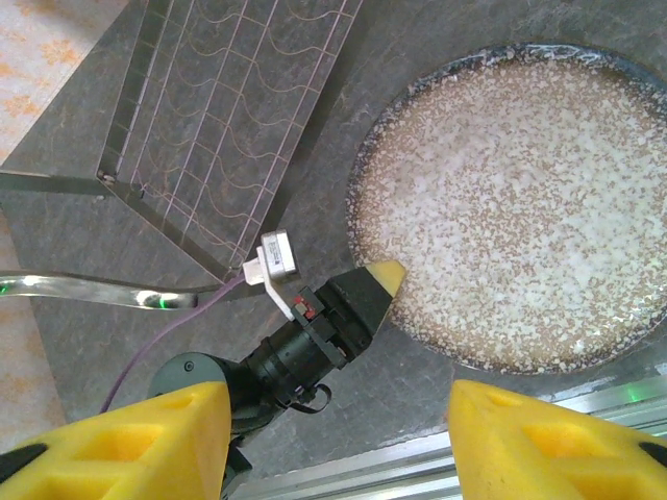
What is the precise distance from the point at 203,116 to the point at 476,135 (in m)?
0.331

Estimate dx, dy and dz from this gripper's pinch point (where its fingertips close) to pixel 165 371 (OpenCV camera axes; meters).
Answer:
(-0.115, 0.048, 0.175)

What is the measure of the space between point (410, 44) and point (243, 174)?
23.0cm

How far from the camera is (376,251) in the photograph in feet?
1.282

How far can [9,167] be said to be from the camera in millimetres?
789

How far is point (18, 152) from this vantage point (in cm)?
77.2

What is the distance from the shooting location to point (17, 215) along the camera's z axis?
2.575 feet

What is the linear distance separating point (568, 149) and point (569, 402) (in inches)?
8.46

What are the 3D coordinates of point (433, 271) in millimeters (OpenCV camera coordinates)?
(86, 22, 367)

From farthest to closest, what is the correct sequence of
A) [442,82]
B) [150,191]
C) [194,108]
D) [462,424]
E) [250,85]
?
1. [150,191]
2. [194,108]
3. [250,85]
4. [442,82]
5. [462,424]

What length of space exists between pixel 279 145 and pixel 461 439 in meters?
0.407

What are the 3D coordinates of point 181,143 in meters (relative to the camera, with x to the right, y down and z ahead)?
(-0.200, -0.133, 0.521)

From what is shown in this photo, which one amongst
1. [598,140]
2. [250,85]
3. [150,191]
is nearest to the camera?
[598,140]

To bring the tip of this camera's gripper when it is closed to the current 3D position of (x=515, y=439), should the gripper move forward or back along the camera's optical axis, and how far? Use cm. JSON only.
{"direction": "back", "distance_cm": 2.8}

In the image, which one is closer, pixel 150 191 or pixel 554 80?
pixel 554 80

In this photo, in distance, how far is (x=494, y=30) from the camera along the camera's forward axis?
0.365 metres

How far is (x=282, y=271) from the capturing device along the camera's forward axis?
13.50 inches

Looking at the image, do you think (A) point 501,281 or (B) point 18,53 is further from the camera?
(B) point 18,53

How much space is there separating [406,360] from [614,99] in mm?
290

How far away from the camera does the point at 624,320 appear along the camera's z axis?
303mm

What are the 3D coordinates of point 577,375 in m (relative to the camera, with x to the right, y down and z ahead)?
(0.206, 0.111, 0.346)

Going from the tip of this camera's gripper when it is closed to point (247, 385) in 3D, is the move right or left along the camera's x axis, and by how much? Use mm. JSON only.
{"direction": "left", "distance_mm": 65}

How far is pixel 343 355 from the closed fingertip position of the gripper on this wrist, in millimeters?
227

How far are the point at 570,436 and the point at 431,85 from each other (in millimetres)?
347

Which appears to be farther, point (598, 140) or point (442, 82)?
point (442, 82)

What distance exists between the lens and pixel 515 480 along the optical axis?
60 millimetres

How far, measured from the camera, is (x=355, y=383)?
449 millimetres
